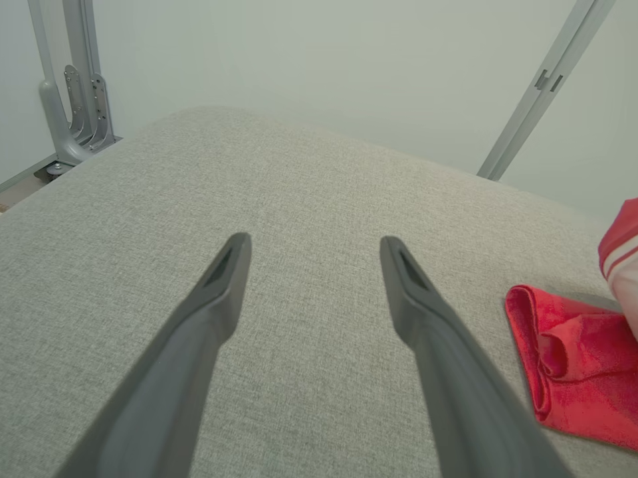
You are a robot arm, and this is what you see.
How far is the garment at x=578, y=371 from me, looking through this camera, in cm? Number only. 21.5
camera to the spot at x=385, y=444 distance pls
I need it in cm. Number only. 18.0
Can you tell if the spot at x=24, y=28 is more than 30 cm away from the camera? Yes.
